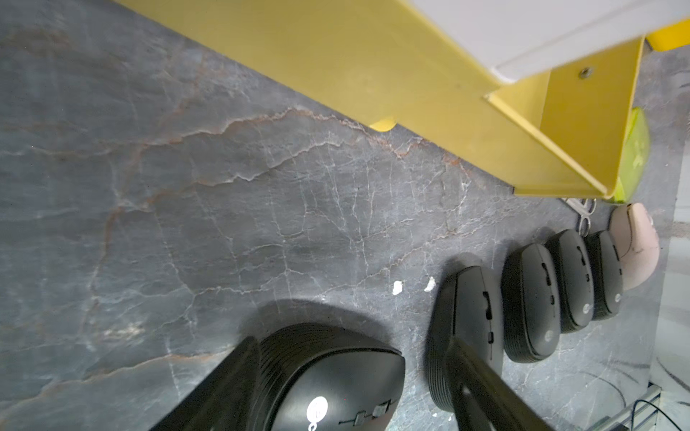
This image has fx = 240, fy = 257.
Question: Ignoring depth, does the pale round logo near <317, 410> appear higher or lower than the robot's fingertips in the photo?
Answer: In the photo, the pale round logo near <317, 410> appears lower than the robot's fingertips.

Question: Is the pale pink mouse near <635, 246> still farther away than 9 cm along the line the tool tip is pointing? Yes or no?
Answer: yes

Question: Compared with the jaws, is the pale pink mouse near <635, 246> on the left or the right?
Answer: Should be right.

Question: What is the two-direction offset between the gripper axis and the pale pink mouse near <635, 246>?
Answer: Shift 33.7 cm to the right and 7.3 cm down.

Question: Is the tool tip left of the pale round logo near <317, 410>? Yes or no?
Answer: no

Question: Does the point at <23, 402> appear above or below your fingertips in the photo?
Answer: In the photo, the point at <23, 402> is below the fingertips.

